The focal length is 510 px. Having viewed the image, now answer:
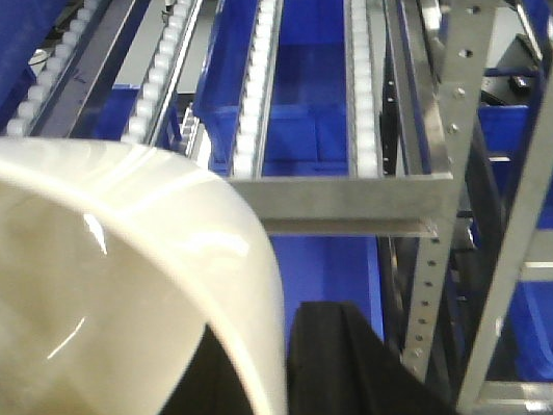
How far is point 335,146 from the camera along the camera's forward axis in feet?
3.76

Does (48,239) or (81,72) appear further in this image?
(81,72)

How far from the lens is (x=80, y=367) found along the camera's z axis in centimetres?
16.2

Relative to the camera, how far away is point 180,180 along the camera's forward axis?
10.5 centimetres

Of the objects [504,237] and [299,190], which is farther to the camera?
[504,237]

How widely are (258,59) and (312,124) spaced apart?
42.4 cm

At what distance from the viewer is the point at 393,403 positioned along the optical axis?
7.4 cm

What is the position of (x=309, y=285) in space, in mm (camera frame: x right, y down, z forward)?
(69, 162, 1065)

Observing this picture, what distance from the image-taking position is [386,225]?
593 mm

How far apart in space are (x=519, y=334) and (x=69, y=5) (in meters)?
0.96

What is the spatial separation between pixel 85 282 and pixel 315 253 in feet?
3.21

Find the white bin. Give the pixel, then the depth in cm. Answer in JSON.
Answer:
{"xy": [75, 301], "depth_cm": 16.4}

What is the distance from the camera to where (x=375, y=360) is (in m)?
0.09

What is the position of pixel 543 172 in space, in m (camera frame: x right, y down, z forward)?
(0.299, -0.040, 0.577)

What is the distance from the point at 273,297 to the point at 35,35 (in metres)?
0.84

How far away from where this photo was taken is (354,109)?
0.63 m

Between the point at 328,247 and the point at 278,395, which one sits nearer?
the point at 278,395

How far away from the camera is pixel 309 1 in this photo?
134.7cm
